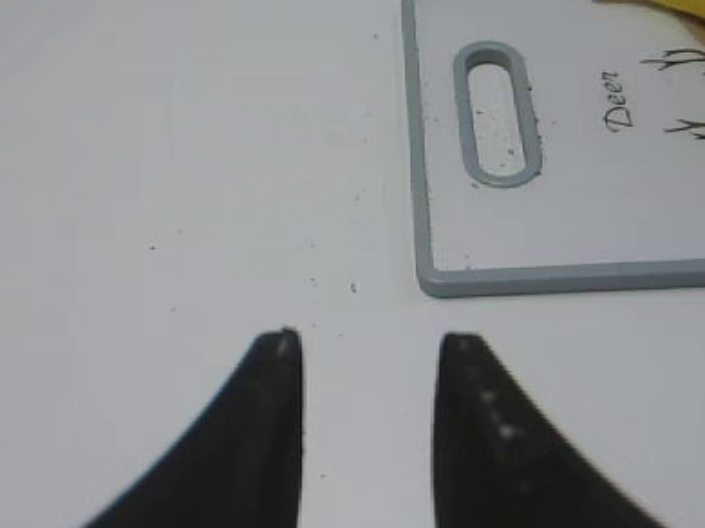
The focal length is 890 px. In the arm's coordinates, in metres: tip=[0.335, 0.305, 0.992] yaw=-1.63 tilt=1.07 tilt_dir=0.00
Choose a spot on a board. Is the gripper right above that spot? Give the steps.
Board: pixel (582, 237)
Spot straight below the gripper: below the picture
Offset right in the picture ≈ 0.078 m
Offset up in the picture ≈ 0.189 m
Picture right, in the arm's axes = (cos(yaw), sin(yaw)) = (cos(-1.63), sin(-1.63)) = (-0.059, -0.998)
Picture up, in the arm's axes = (-sin(yaw), cos(yaw)) = (0.998, -0.059)
Move = offset right · picture right + offset up · picture up = 0.078 · (-0.059, -0.998) + 0.189 · (0.998, -0.059) = (0.184, -0.089) m
New position = tip + move = (0.335, 0.305) + (0.184, -0.089) = (0.519, 0.216) m
Distance to move = √(0.184² + (-0.089)²) = 0.204 m
Lined up (within 0.02 m)? 0.204 ≥ 0.02, so no
